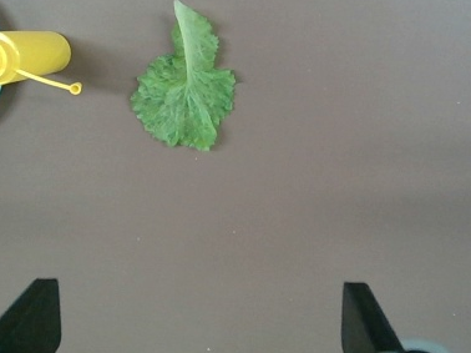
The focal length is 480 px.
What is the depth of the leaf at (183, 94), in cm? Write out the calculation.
Physical size: about 14.1 cm
Edges: (162, 140), (213, 34)
Size in the image = sqrt((213 - 162)^2 + (140 - 34)^2) = 118 px
Distance = focal length * physical size / size in the image = 480 * 14.1 / 118 = 57.4 cm
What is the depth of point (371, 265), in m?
0.613
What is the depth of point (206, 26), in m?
0.552
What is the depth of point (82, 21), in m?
0.559
